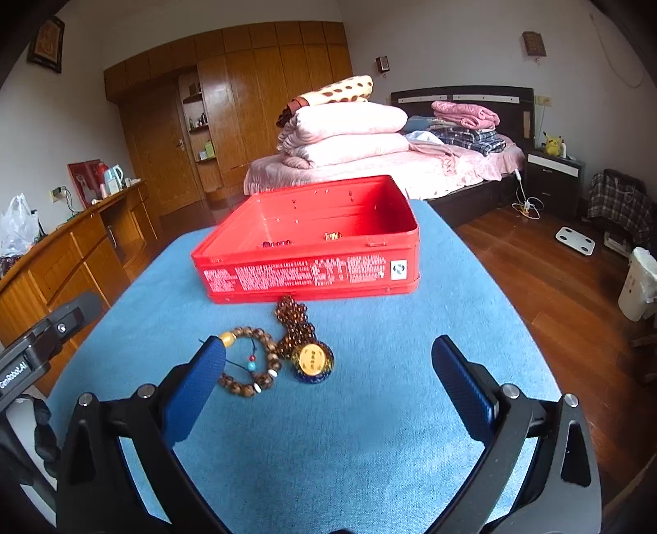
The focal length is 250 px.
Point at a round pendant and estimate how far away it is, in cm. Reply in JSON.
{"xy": [313, 362], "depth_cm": 18.8}
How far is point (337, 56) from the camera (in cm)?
289.6
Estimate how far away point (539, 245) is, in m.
1.123
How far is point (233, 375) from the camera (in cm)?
19.5
